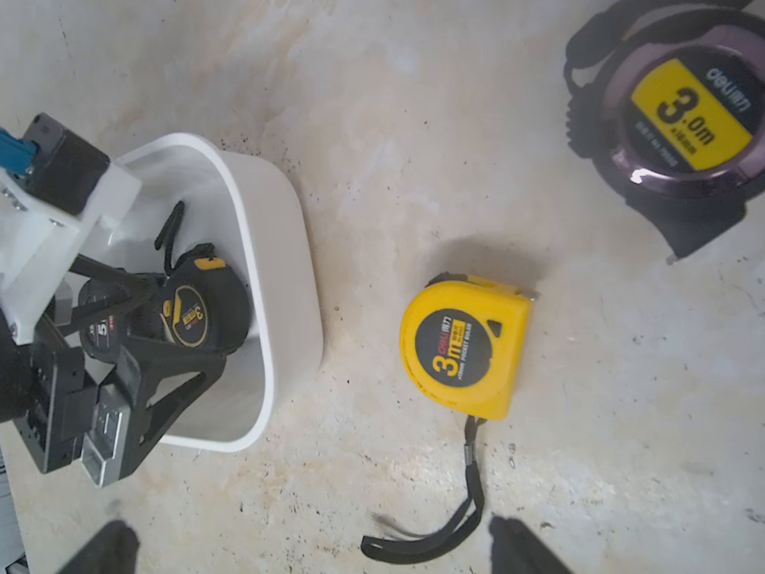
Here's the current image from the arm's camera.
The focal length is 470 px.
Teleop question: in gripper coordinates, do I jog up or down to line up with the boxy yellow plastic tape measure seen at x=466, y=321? down
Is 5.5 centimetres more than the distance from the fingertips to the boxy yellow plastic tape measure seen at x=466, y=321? no
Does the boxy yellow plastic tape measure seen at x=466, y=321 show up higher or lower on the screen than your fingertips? higher
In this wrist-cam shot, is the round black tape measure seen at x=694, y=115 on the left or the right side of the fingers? right
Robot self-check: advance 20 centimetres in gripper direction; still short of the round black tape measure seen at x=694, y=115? no
